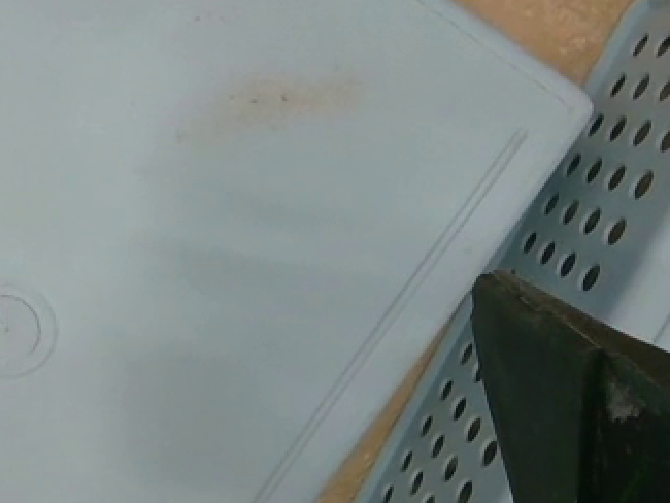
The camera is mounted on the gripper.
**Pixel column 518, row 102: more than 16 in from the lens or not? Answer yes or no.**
no

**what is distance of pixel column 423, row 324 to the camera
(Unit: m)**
0.214 m

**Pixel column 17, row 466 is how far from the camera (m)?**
0.211 m

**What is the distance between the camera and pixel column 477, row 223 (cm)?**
21.0 cm

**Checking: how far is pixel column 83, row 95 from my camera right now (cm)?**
19.4 cm

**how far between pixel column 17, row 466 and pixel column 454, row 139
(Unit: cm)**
14.3 cm

